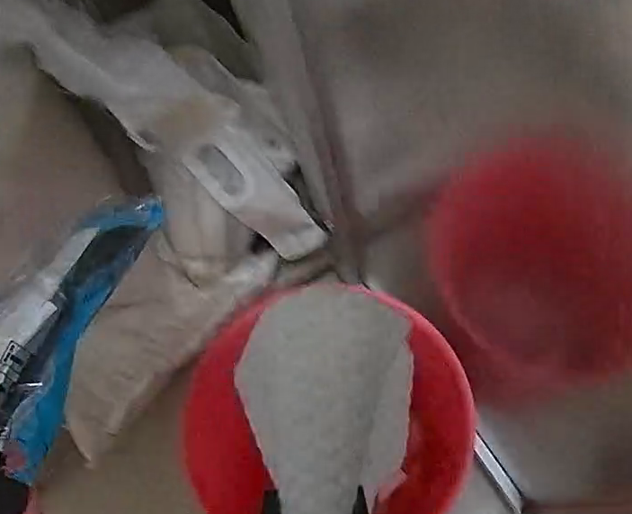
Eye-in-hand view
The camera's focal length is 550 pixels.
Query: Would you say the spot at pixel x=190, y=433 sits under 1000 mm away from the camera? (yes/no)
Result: Yes.
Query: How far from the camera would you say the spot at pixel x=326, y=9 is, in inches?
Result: About 9.3 in.
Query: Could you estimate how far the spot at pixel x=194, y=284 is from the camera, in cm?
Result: About 55.2 cm.
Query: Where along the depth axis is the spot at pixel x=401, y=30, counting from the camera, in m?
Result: About 0.194 m.
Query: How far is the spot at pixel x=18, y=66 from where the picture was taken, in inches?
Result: About 12.5 in.
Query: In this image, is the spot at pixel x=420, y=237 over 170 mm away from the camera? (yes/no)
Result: Yes.
